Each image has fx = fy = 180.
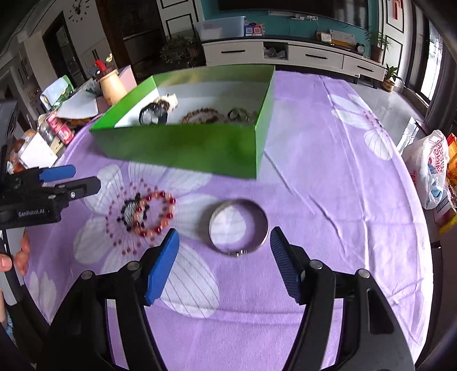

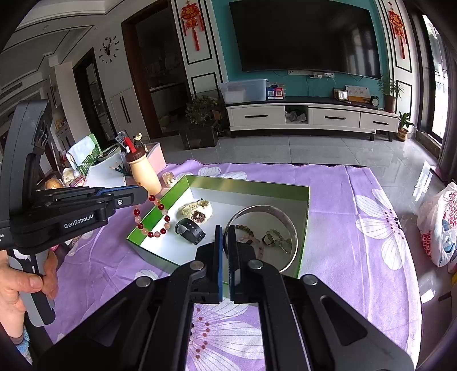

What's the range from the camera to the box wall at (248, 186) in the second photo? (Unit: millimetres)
348
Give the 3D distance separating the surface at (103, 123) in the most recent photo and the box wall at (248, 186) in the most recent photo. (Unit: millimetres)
4090
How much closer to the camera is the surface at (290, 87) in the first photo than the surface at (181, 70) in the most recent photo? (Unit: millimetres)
2745
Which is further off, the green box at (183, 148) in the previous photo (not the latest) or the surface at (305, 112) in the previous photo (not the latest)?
surface at (305, 112) in the previous photo (not the latest)
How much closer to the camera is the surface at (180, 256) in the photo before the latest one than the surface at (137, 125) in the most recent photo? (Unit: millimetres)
2335
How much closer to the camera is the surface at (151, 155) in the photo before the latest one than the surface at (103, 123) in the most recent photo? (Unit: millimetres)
2807
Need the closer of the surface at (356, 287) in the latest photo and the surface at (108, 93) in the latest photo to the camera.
surface at (356, 287) in the latest photo
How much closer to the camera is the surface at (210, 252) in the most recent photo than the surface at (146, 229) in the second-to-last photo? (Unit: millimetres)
91
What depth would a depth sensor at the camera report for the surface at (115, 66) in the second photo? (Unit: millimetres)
1898
